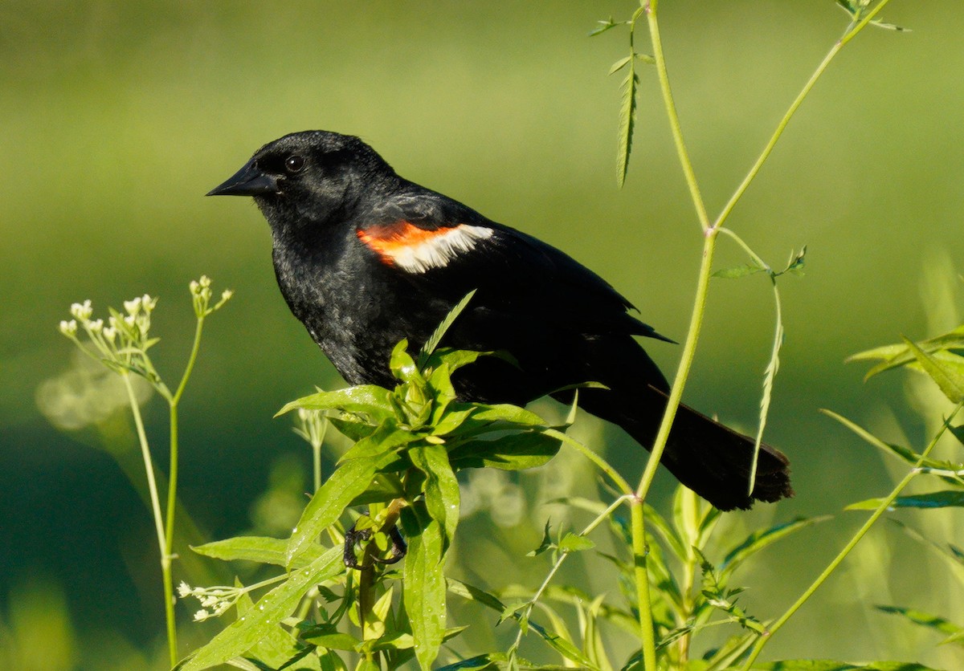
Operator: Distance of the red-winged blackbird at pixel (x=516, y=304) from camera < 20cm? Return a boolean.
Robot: false
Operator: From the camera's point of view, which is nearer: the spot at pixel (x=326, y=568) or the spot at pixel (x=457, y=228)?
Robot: the spot at pixel (x=326, y=568)
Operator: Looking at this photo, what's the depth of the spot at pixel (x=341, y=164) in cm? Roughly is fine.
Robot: 57cm
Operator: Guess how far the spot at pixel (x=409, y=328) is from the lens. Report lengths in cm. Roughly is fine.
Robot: 51cm
